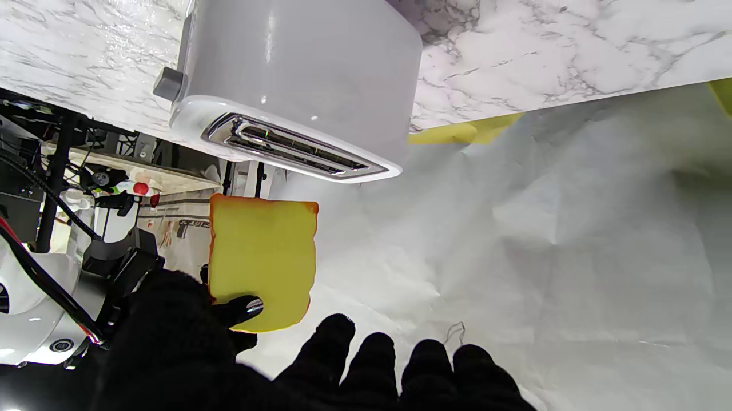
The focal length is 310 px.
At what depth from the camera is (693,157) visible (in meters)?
0.577

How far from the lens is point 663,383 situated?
0.488 metres

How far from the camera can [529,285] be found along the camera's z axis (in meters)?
0.705

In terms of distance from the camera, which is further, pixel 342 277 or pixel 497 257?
pixel 342 277

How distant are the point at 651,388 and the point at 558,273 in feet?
0.790

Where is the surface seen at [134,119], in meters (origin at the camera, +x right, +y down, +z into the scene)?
(-0.565, -0.249, 0.779)

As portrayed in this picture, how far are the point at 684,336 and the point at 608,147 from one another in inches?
15.28

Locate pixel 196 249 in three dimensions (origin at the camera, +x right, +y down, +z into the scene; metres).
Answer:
(-0.955, 0.184, 1.828)

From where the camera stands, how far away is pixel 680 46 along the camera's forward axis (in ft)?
1.050

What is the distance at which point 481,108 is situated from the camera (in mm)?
508

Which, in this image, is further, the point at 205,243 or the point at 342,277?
the point at 205,243

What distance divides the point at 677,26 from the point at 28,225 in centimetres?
166.2

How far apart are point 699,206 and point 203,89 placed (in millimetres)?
801

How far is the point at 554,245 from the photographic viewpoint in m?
0.705

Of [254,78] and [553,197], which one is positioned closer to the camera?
[254,78]

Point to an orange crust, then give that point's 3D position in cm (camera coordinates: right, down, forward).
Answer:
(217, 201), at (-13.3, -1.6, 29.3)

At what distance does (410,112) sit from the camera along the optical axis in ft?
1.091

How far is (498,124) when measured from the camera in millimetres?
817
